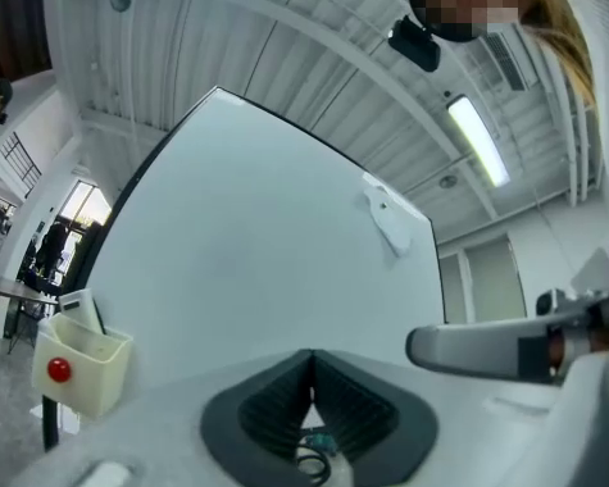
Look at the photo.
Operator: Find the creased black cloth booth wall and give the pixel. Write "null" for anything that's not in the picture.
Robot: null
Operator: Estimate how far from the lens pixel <225, 312> is. Reply in plain English.
Robot: Roughly 304 mm.
Operator: Point to the board, then give the depth in millimetres. Write "null" for anything that's not in the picture.
Robot: <260, 265>, 370 mm
Operator: Give the depth of pixel <364, 95> relative to the camera. Reply in plain English.
Robot: Approximately 1316 mm.
